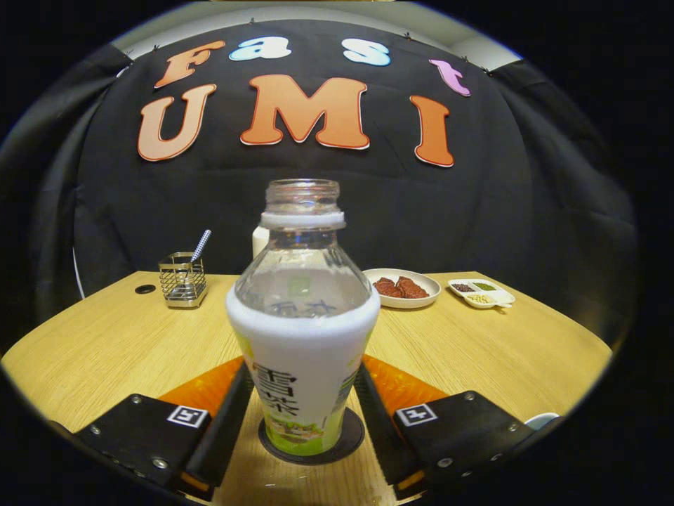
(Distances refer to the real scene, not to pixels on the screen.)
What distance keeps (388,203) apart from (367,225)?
9.4 centimetres

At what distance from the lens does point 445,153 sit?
0.627 metres

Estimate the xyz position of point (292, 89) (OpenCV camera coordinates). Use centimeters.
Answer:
(-10.3, -54.5, 49.3)

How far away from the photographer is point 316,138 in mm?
539

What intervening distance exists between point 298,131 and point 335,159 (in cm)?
13.2

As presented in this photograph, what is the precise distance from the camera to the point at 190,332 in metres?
0.261

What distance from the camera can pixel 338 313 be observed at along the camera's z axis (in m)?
0.074

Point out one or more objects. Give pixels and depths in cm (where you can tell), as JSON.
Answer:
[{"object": "bottle", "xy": [302, 330], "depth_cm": 6.7}, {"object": "round dark coaster", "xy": [349, 439]}, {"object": "wooden table", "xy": [116, 344]}, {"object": "wire holder", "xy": [182, 280]}, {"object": "small divided dish", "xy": [481, 292], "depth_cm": 44.7}]

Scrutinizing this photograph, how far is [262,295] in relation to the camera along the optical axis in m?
0.075

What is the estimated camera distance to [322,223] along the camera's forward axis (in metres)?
0.082

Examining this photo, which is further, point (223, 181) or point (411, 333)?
point (223, 181)

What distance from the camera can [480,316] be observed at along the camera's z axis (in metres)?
0.357

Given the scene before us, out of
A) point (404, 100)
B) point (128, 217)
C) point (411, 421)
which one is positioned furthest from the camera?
point (404, 100)

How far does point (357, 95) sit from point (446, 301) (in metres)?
0.674

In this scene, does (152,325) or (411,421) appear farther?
(152,325)

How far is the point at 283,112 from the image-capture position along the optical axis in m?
0.505

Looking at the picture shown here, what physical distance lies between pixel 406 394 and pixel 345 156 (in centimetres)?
60.5

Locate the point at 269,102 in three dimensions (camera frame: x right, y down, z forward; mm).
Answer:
(-167, -488, 490)
